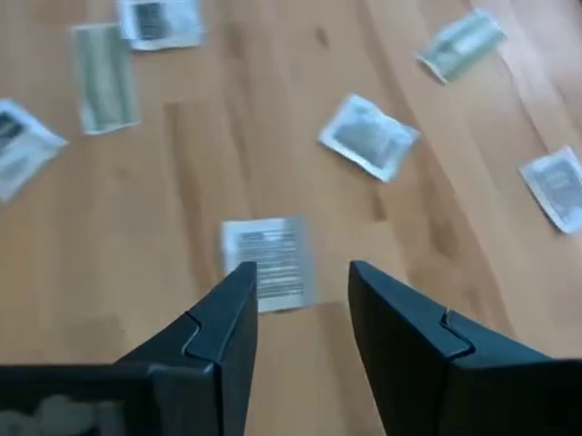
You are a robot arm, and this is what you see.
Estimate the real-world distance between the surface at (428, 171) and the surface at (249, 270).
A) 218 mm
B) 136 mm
A
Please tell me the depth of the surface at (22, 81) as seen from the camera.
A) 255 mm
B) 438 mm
A
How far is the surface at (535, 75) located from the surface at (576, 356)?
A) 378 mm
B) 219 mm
B
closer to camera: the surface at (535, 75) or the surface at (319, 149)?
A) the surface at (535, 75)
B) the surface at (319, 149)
B
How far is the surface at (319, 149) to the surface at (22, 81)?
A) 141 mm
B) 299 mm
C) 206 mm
C
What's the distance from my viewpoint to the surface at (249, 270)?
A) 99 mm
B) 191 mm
A
